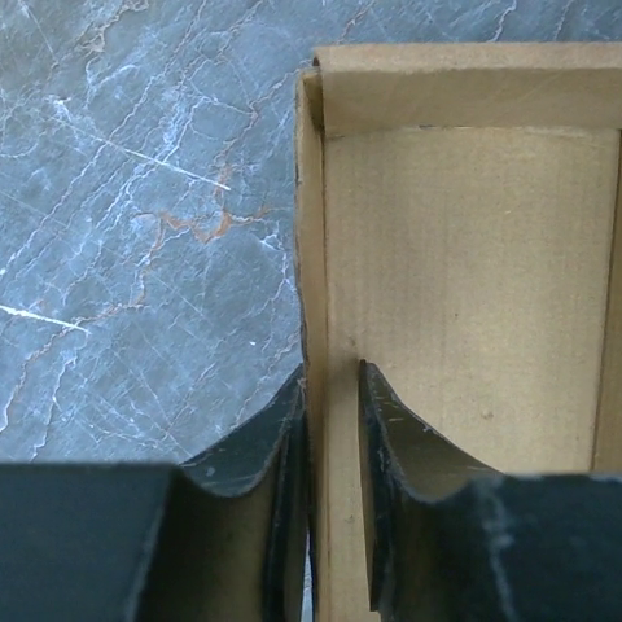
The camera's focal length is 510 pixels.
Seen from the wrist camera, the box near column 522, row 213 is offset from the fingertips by 5.4 centimetres right.
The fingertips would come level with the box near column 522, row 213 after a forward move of 3.3 centimetres.
